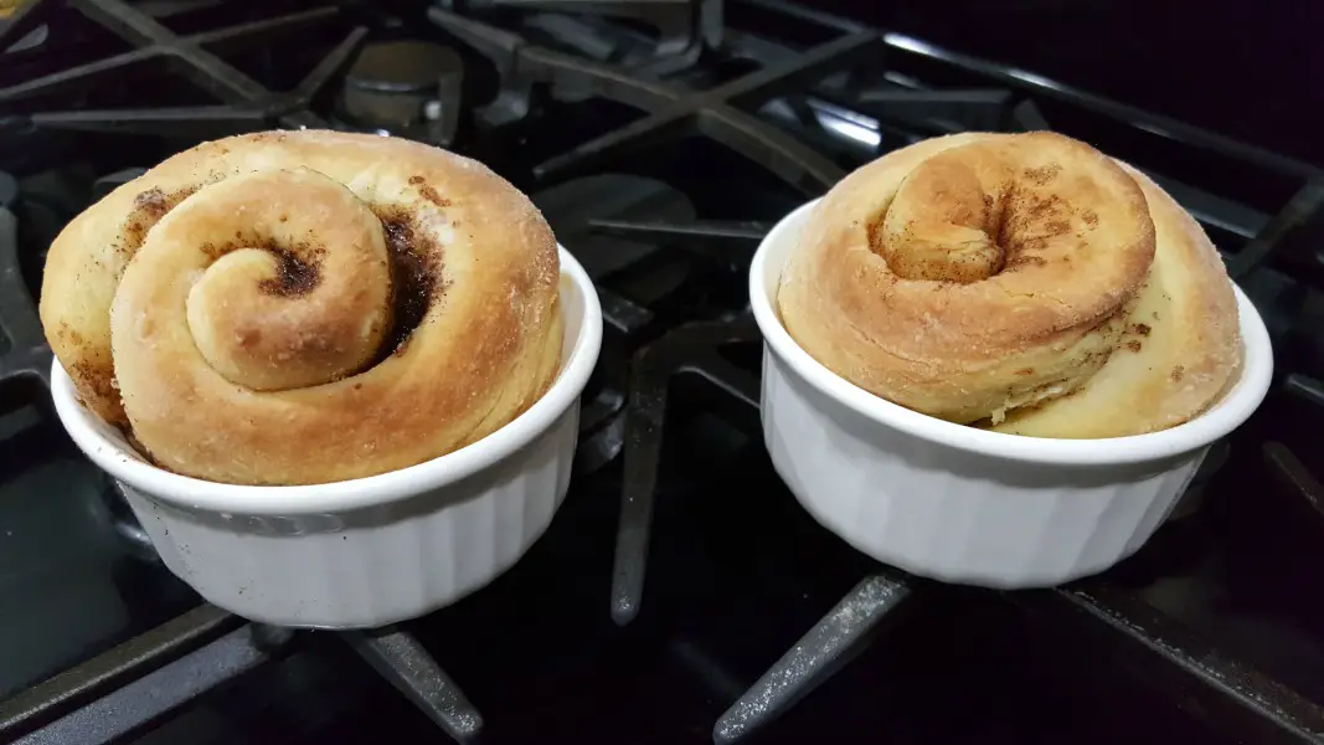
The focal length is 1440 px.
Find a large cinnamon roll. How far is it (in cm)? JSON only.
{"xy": [308, 307], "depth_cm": 25.8}
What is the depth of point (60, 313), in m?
0.273
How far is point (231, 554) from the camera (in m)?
0.267
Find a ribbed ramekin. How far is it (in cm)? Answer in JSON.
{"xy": [361, 515], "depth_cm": 26.0}
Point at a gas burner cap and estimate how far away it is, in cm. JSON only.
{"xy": [403, 90], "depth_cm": 46.6}
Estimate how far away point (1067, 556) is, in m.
0.288
